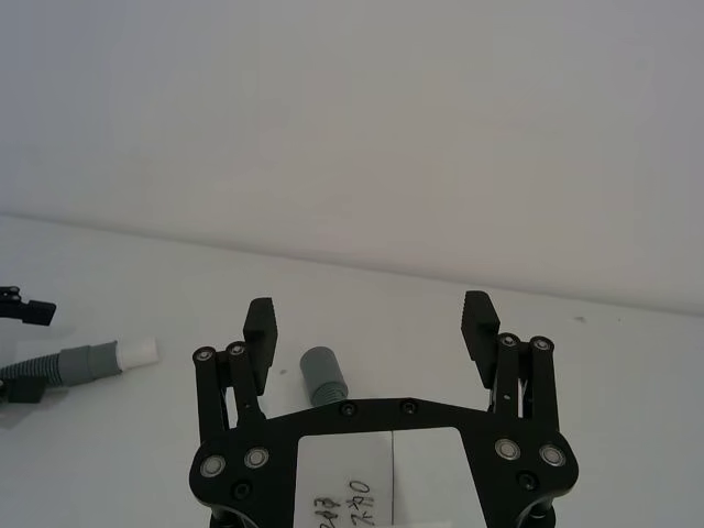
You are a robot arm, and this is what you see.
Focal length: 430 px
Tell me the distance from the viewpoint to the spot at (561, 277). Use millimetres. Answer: 422
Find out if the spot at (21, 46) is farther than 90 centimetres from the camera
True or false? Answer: False.
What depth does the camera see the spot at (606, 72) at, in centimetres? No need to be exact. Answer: 33
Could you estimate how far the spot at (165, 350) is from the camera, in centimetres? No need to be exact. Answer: 35
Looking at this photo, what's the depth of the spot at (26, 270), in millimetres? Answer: 432
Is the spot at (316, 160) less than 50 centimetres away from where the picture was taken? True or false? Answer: True.
